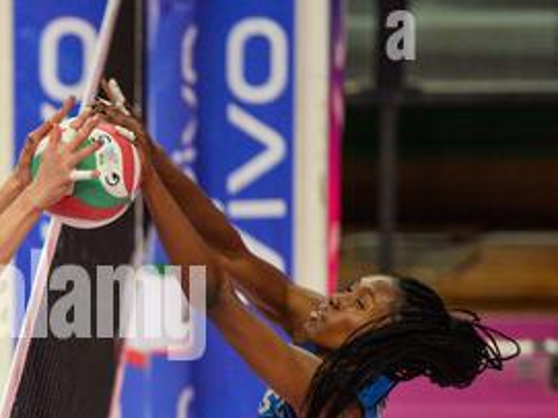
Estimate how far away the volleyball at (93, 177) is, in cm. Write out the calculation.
Edges: (30, 172), (140, 172)
Actual size ≈ 21.2 cm
Size in the image = 140 - 30 = 110 px
Focal length ≈ 3270 px
Depth = focal length · actual size / size in the image = 3270 · 21.2 / 110 = 630.2 cm
